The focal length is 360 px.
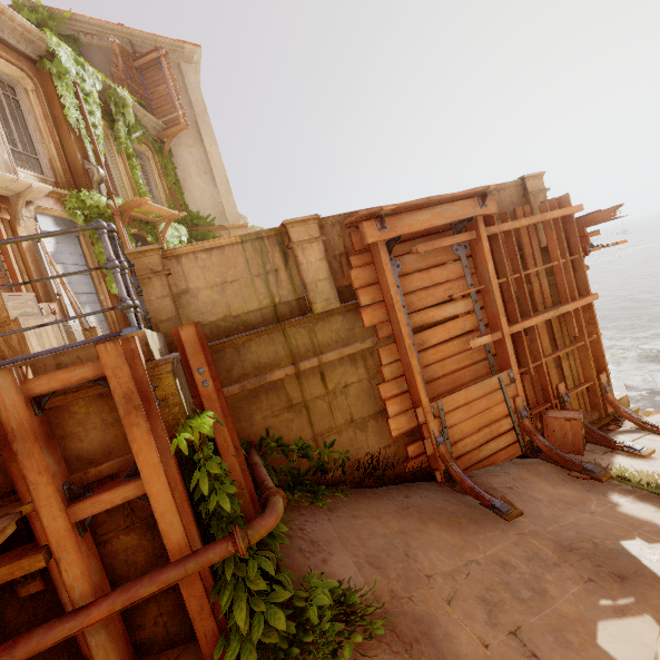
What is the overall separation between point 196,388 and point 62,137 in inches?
447

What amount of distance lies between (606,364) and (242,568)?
8106 mm

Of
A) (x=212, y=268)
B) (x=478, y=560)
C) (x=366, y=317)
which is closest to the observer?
(x=478, y=560)

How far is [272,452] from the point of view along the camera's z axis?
5.31 m

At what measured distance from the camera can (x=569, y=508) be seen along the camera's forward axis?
15.8ft

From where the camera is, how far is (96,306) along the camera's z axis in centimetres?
1025

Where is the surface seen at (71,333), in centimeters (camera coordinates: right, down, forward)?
(-559, 8, 776)

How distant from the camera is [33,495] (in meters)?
2.55

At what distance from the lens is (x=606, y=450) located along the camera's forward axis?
630cm

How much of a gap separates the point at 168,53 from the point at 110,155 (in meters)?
6.01

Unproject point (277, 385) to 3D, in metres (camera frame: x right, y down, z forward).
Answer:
(-0.79, 0.85, 5.41)

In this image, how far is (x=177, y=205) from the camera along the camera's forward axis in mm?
15795

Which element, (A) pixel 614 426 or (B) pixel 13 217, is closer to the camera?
(A) pixel 614 426

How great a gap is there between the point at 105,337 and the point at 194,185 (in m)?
15.6

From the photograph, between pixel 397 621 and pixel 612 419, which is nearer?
pixel 397 621

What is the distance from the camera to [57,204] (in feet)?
31.6

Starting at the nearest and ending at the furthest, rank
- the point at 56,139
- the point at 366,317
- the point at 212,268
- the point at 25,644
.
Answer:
the point at 25,644
the point at 212,268
the point at 366,317
the point at 56,139

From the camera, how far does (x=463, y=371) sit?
253 inches

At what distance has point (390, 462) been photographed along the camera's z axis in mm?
6033

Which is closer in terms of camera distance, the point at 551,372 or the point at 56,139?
the point at 551,372

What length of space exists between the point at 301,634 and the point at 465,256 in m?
5.97

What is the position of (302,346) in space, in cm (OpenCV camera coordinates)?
(-43, 27, 557)

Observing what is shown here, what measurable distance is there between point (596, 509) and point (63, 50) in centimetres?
1643
